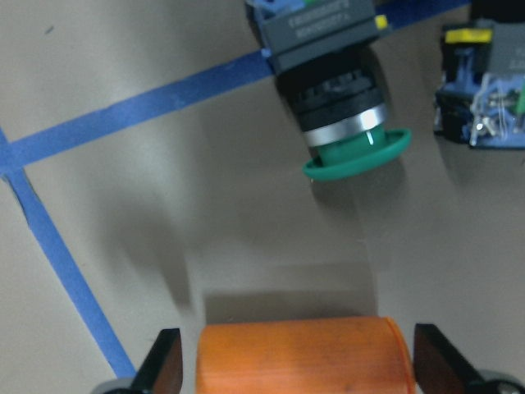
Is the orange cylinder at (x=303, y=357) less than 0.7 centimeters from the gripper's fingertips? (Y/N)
N
